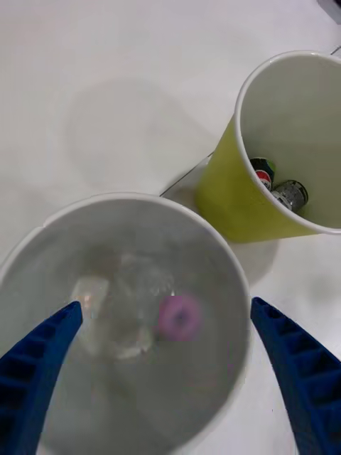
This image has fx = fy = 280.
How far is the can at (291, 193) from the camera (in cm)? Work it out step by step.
Physical size ≈ 5.0 cm
Endpoints: (281, 183), (303, 206)
Size in pixels = √((303 - 281)² + (206 - 183)²) = 32 px
Depth = focal length · physical size / size in pixels = 280 · 5.0 / 32 = 43.8 cm
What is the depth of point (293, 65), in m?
0.298
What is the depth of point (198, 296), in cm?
32.8
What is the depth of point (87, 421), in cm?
24.3
